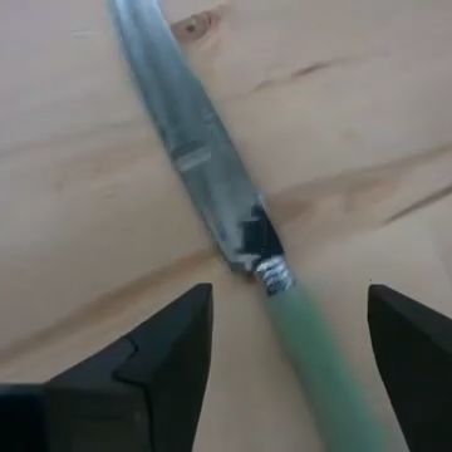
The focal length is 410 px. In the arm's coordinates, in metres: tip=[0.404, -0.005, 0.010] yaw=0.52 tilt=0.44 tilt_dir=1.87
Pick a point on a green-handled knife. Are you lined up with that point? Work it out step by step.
Green-handled knife: pixel (225, 226)
Going straight down, the gripper lands at: (281, 295)
Error right in the picture ≈ -0.017 m
Error up in the picture ≈ 0.021 m
Picture right, in the arm's axes = (cos(yaw), sin(yaw)) = (cos(0.52), sin(0.52)) = (0.868, 0.497)
Picture up, in the arm's axes = (-sin(yaw), cos(yaw)) = (-0.497, 0.868)
Move = error right × picture right + error up × picture up = -0.017 × (0.868, 0.497) + 0.021 × (-0.497, 0.868) = (-0.025, 0.010) m
New position = tip + move = (0.404, -0.005) + (-0.025, 0.010) = (0.379, 0.005) m
Distance to move = √((-0.025)² + 0.010²) = 0.027 m
Lined up (within 0.02 m)? 0.027 ≥ 0.02, so no
